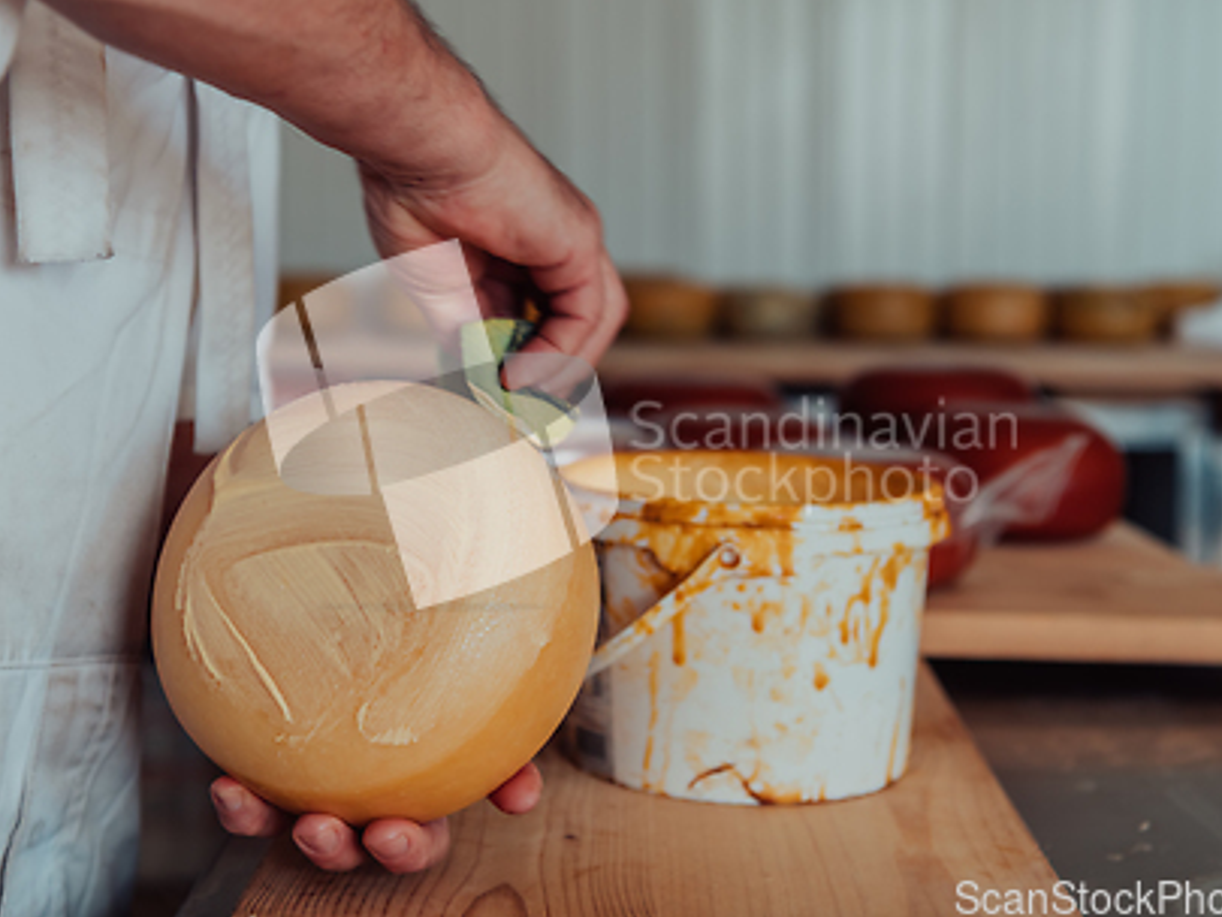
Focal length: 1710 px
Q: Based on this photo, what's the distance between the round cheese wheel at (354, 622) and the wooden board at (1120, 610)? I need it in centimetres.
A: 67.6cm
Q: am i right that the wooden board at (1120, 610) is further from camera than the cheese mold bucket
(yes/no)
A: yes
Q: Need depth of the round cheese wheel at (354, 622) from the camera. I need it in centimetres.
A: 76.7cm
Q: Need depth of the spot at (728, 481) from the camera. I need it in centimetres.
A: 106.7cm
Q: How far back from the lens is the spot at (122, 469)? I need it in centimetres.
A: 89.9cm
